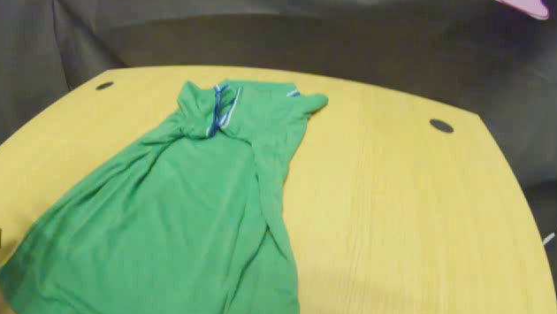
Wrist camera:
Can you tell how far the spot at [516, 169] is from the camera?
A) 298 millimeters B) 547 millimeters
B
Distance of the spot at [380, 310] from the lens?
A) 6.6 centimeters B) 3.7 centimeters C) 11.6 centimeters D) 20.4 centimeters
D
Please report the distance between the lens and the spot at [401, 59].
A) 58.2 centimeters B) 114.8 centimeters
A
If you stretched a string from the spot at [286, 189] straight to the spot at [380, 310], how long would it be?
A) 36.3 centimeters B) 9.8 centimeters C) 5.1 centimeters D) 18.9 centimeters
D
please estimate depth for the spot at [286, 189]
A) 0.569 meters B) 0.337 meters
B
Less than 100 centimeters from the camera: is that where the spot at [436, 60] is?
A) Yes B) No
A
